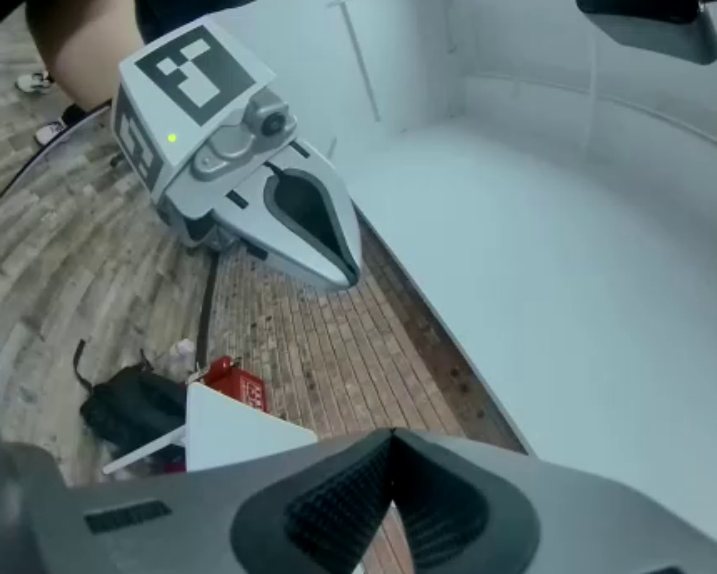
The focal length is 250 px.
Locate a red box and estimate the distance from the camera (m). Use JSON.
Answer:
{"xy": [227, 381], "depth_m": 1.048}

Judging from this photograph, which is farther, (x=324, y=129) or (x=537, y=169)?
(x=324, y=129)

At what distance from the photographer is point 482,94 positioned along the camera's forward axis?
1.96 m

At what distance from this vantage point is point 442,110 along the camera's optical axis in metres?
2.32

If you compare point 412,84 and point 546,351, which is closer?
point 546,351

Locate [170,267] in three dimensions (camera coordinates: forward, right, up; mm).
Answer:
(1677, -1384, 154)

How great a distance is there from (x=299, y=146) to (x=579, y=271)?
1138mm

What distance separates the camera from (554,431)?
535 mm

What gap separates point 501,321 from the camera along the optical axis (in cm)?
82.0

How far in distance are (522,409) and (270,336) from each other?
1245 mm

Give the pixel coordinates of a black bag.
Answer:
(132, 406)

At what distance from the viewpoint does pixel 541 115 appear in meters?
1.50

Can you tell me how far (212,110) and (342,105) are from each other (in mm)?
2544

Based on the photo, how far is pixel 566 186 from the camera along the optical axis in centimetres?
114.2

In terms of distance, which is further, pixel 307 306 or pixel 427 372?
pixel 307 306

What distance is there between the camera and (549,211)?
106.6 cm

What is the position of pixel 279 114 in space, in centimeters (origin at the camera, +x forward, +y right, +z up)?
(14.5, -5.3, 11.0)

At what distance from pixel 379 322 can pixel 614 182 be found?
167.2 cm

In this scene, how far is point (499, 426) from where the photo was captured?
2.339ft
